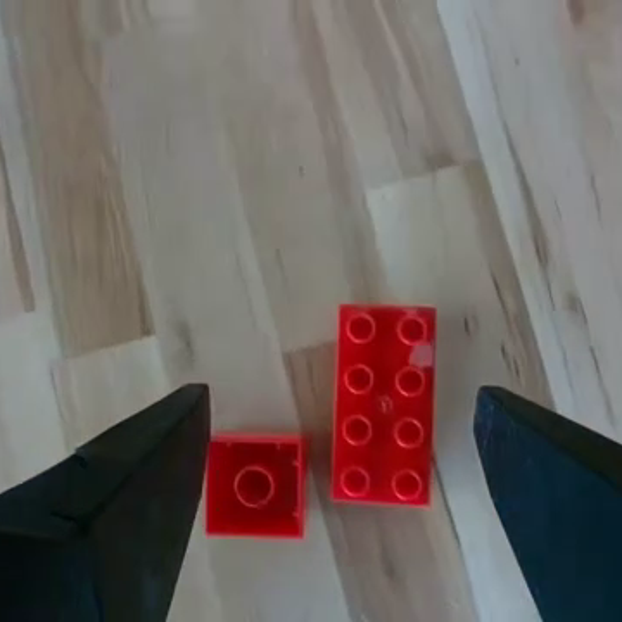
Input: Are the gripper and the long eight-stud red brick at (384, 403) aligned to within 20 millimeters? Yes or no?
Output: No.
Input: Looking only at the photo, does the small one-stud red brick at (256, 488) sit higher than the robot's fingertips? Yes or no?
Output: No.
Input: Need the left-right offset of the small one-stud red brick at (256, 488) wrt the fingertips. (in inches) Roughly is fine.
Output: left: 1
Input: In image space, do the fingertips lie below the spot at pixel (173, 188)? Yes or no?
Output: Yes.
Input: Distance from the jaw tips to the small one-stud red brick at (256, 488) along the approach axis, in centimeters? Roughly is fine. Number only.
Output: 5
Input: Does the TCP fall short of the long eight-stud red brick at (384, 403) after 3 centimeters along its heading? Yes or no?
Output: Yes.
